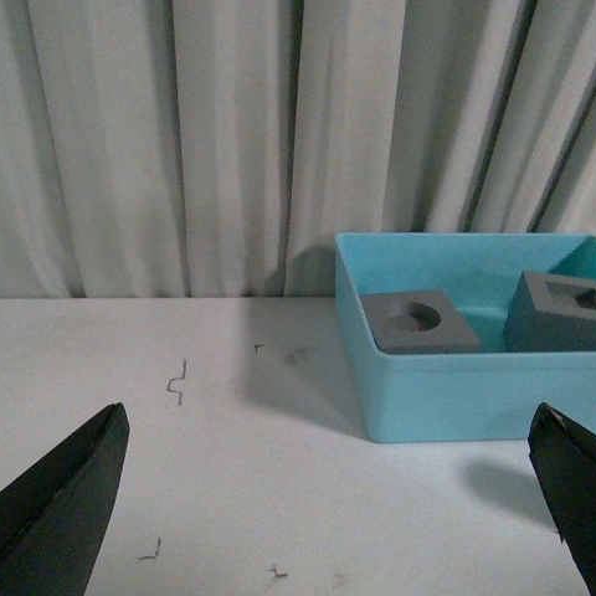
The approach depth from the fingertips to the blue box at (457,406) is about 23.5 cm.
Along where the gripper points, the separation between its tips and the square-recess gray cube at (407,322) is 32.8 cm.
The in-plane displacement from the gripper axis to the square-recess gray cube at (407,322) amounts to 12.0 cm to the right and 18.3 cm down.
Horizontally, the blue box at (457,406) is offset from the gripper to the right.
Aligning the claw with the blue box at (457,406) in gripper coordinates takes 14.3 cm to the right and 20.8 cm down.
